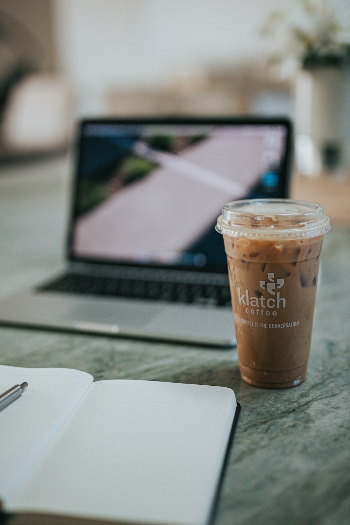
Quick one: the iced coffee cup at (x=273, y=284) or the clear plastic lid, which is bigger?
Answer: the iced coffee cup
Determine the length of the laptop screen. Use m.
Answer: roughly 0.318 m
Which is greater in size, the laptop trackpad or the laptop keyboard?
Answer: the laptop keyboard
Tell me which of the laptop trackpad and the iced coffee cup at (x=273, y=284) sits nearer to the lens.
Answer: the iced coffee cup
